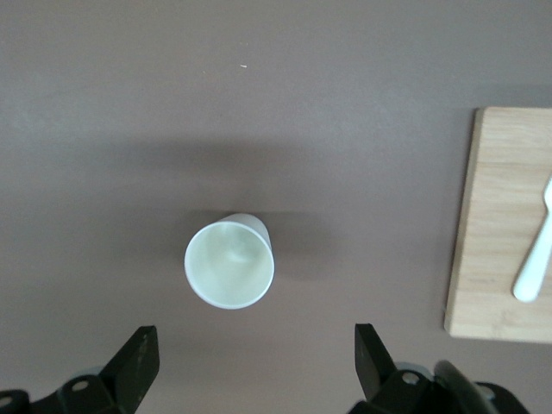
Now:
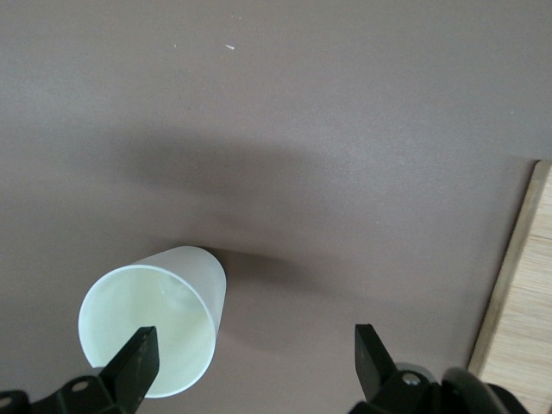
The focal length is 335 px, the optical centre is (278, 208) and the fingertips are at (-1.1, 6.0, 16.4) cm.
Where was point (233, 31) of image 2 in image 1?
[243, 54]
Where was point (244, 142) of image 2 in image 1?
[264, 132]
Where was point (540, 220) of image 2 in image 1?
[483, 151]
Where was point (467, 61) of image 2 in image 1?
[414, 45]
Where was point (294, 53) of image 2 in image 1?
[290, 62]
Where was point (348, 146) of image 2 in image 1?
[340, 122]
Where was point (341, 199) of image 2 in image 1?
[340, 162]
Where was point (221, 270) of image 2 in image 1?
[263, 226]
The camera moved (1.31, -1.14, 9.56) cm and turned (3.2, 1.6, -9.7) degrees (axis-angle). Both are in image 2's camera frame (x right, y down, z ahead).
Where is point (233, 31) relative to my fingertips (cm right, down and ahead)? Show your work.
Same point in image 1: (243, 54)
Lens distortion: small
Corrected for the turn = (243, 54) rotated by (-3.2, -1.6, 9.7) degrees = (259, 71)
Disparity in y = 71 - 31 = 40 px
Pixels from centre = 71 - 208 = -137 px
Depth = (focal length × move down - pixels from centre × move ahead) / disparity = (335 × (-1.14) - (-137) × 9.56) / 40 = (-381.9 - (-1309.72)) / 40 = 927.82 / 40 = 23.2 cm
Right of the camera = (x - centre x) × depth / focal length = (233 - 278) × 23.2 / 335 = -3.1 cm
Down from the camera = (y - centre y) × depth / focal length = (31 - 208) × 23.2 / 335 = -12.3 cm
From the fingertips = (right, down, depth) - fingertips = (-3.1, -12.3, 23.2) - (-1.1, 6.0, 16.4) = (-2.0, -18.3, 6.8) cm
Would closing now pinch that exact spot? no
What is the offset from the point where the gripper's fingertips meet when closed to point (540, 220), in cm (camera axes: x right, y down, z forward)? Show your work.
Same point in image 1: (483, 151)
Lens distortion: small
Corrected for the turn = (483, 151) rotated by (-3.2, -1.6, 9.7) degrees = (474, 204)
Disparity in x = 474 - 540 = -66 px
Pixels from centre = 474 - 278 = 196 px
Depth = (focal length × move right - pixels from centre × move ahead) / disparity = (335 × 1.31 - 196 × 9.56) / (-66) = (438.85 - 1873.76) / (-66) = -1434.91 / (-66) = 21.7 cm
Right of the camera ≈ 17.2 cm
Down from the camera ≈ 0.8 cm
From the fingertips = (right, down, depth) - fingertips = (17.2, 0.8, 21.7) - (-1.1, 6.0, 16.4) = (18.3, -5.2, 5.3) cm
Would closing now pinch that exact spot? no
